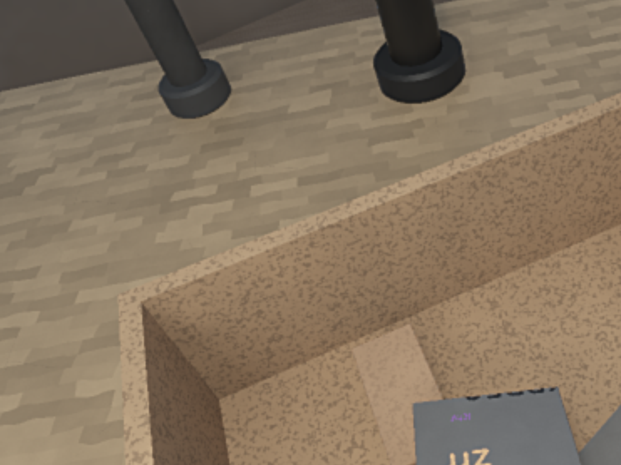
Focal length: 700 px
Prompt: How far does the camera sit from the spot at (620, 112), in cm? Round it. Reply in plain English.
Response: 43 centimeters, roughly.

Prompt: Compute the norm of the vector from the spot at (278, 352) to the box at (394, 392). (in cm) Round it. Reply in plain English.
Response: Approximately 10 centimeters.

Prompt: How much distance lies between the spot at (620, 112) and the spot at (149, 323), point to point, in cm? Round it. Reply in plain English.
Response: Close to 32 centimeters.

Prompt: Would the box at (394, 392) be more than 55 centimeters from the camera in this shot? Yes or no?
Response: No.

